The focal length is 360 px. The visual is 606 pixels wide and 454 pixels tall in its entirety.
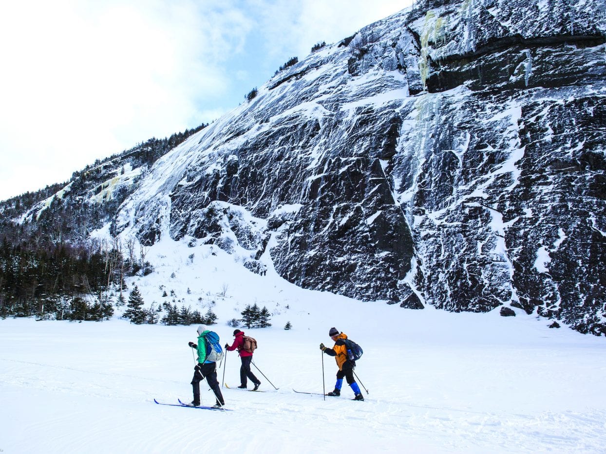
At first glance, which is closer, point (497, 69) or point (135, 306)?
point (135, 306)

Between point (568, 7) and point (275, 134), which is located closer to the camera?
point (568, 7)

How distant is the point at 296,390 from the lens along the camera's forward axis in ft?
31.5

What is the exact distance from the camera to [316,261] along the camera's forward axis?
36.2 metres

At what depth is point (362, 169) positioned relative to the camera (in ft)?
124

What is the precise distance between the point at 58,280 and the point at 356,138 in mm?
37517

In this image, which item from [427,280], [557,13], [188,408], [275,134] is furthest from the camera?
[275,134]

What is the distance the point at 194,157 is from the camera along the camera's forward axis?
59351 mm

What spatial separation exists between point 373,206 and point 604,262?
18.0m

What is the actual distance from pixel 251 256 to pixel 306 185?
1046 centimetres

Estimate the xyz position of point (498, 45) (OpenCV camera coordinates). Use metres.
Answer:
(20.36, -18.93, 37.50)

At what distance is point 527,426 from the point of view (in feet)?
20.3

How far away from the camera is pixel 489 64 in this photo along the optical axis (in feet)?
124

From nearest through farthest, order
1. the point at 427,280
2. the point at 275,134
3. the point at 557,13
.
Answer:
the point at 427,280 < the point at 557,13 < the point at 275,134

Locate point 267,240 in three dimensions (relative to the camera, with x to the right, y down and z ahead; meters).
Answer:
(-4.13, 1.53, 41.89)

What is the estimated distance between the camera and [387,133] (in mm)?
39091

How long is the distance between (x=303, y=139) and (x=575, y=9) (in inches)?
1183

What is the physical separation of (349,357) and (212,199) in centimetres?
4325

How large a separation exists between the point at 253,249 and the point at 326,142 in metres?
15.5

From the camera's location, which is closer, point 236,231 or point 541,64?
point 541,64

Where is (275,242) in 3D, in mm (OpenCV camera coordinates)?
(-3161, 1724, 41053)

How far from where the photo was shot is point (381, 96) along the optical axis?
44342 millimetres

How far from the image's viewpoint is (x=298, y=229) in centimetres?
3931
